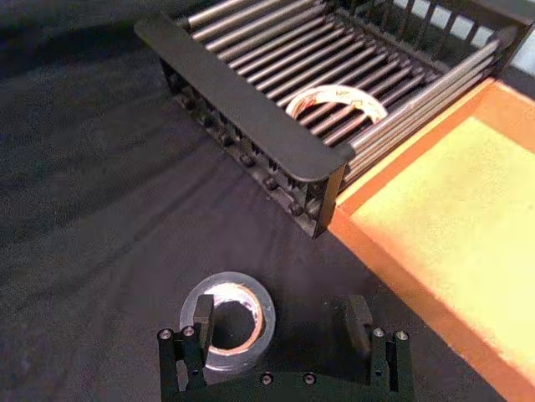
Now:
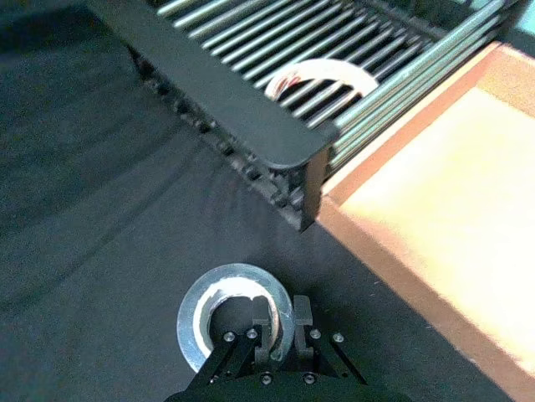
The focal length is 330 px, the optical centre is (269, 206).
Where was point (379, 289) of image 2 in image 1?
[382, 290]
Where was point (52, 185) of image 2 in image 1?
[88, 186]
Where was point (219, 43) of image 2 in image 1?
[244, 64]
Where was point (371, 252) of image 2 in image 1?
[377, 258]
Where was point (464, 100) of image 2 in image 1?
[462, 127]
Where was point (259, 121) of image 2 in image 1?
[287, 141]
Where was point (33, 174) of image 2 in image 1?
[72, 176]
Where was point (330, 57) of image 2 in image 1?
[343, 83]
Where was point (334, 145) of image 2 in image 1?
[349, 163]
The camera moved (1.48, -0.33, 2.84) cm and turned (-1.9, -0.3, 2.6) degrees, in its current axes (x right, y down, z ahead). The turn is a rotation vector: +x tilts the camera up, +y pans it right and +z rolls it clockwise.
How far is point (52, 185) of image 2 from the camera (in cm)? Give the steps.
In image 1: (88, 186)
Lens distortion: small
With the camera's turn undone = (88, 186) rotated by (1.9, 0.3, -2.6) degrees = (89, 183)
Disparity in x = 89 - 52 = 37 px
Pixels from centre = 89 - 269 = -180 px
Depth = (focal length * move right - pixels from centre * move ahead) / disparity = (330 * 1.48 - (-180) * 2.84) / 37 = (488.4 - (-511.2)) / 37 = 999.6 / 37 = 27.0 cm
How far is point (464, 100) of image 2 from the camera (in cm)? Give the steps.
In image 1: (462, 127)
Lens distortion: small
With the camera's turn undone = (462, 127) rotated by (1.9, 0.3, -2.6) degrees = (462, 106)
Disparity in y = 106 - 100 = 6 px, too small to triangulate
Estimated depth ≈ 28.0 cm
